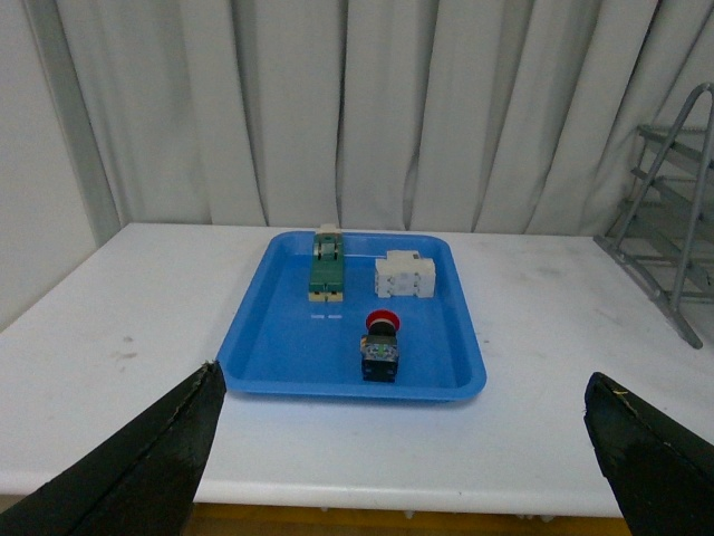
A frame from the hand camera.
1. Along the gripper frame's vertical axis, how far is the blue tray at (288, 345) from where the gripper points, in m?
0.252m down.
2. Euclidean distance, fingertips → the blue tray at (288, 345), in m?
~0.415m.
